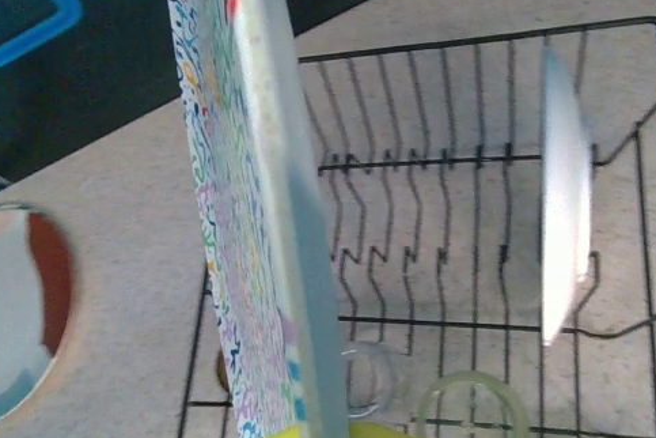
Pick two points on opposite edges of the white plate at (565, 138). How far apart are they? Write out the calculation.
Real size ≈ 14.5 cm
Opposite edges: (567, 72), (567, 317)
Apparent size = 317 - 72 = 245 px
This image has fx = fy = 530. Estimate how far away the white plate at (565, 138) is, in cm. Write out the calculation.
Depth = focal length · real size / apparent size = 530 · 14.5 / 245 = 31.4 cm
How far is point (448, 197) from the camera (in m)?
0.494
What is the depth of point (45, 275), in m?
0.595
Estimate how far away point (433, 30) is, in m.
0.553
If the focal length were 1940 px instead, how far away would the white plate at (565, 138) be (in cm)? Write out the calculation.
Depth = focal length · real size / apparent size = 1940 · 14.5 / 245 = 114.8 cm
